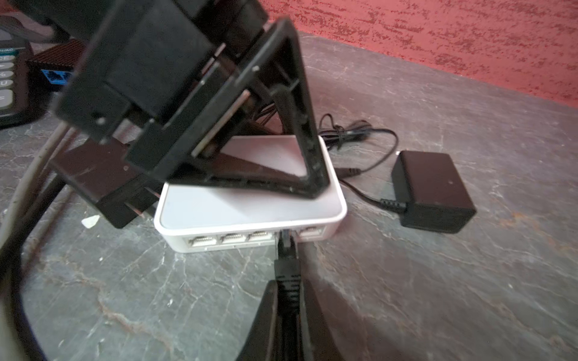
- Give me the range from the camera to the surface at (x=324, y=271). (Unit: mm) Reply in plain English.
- Looking through the camera, the surface at (x=324, y=271) is about 116 mm away.
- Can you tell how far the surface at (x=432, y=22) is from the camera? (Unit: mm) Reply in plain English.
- From the lens, the surface at (x=432, y=22) is about 351 mm away.
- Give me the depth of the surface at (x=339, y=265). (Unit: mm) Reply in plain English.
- The surface at (x=339, y=265) is at a depth of 118 mm.
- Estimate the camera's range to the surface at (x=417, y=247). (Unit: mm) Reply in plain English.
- The surface at (x=417, y=247) has a depth from the camera of 131 mm.
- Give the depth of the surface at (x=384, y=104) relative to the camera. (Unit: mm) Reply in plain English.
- The z-distance from the camera to the surface at (x=384, y=104) is 255 mm.
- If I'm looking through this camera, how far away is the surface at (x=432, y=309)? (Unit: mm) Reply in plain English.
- The z-distance from the camera to the surface at (x=432, y=309) is 108 mm.
